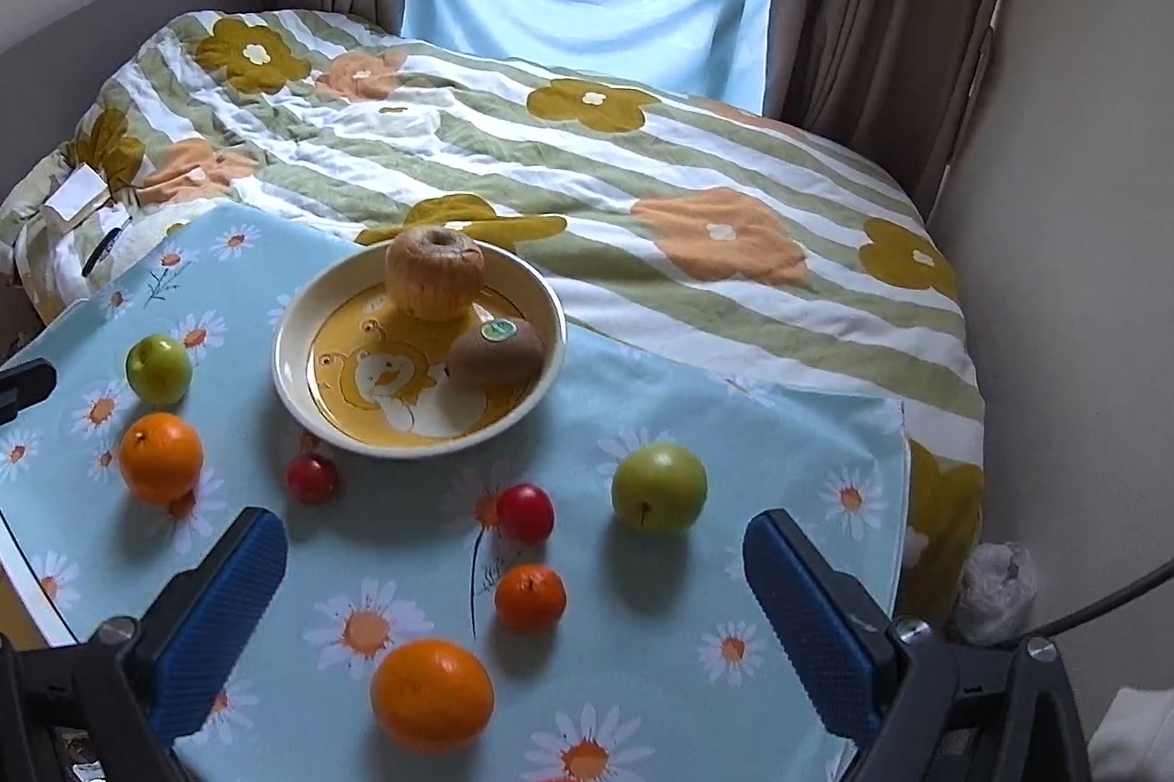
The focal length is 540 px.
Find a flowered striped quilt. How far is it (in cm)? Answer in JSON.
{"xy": [714, 235], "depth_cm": 78.1}
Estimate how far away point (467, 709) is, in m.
0.203
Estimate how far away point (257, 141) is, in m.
1.005
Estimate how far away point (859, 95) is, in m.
1.048
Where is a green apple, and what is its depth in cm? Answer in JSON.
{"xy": [660, 482], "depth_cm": 27.7}
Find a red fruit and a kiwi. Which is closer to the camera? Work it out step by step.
Red fruit: pixel (522, 510), depth ≈ 29.0 cm
Kiwi: pixel (498, 354), depth ≈ 33.9 cm
Comparison: 29.0 < 33.9
Closer: red fruit
